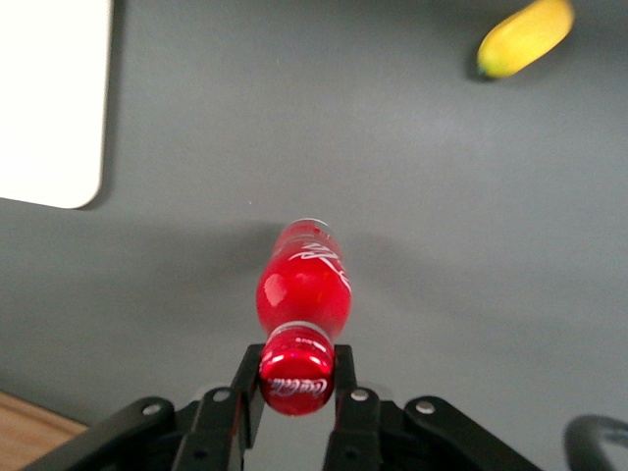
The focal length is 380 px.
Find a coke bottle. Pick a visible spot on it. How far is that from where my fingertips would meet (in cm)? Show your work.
Where the fingertips would meet: at (294, 366), depth ~ 15.5 cm
Coke bottle: at (304, 289), depth ~ 17.3 cm
Forward = object depth - fingertip depth = 17.3 - 15.5 = 1.8 cm
Right of the fingertips ~ 0.3 cm
Down from the fingertips ~ -2.9 cm
Straight-line distance = sqrt(forward**2 + right**2 + down**2) = sqrt(1.8**2 + 0.3**2 + (-2.9)**2) = 3.4 cm
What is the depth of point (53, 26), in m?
0.356
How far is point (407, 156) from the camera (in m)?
0.394
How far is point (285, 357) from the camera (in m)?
0.127
